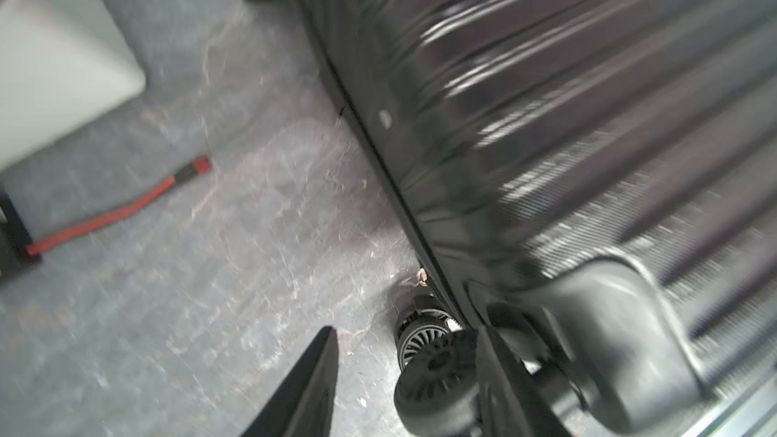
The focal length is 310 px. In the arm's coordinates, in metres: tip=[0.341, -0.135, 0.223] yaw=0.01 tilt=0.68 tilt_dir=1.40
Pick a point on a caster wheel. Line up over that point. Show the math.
Caster wheel: pixel (436, 386)
Going straight down, the gripper lands at: (372, 274)
Error right in the image ≈ 0.018 m
Error up in the image ≈ -0.023 m
Image right, in the arm's axes = (cos(yaw), sin(yaw)) = (cos(0.01), sin(0.01)) = (1.000, 0.010)
Image up, in the arm's axes = (-sin(yaw), cos(yaw)) = (-0.010, 1.000)
Move = error right × image right + error up × image up = 0.018 × (1.000, 0.010) + (-0.023) × (-0.010, 1.000) = (0.018, -0.023) m
New position = tip + move = (0.341, -0.135) + (0.018, -0.023) = (0.359, -0.158) m
Distance to move = √(0.018² + (-0.023)²) = 0.029 m
Lined up already (within 0.02 m)? 0.029 ≥ 0.02, so no
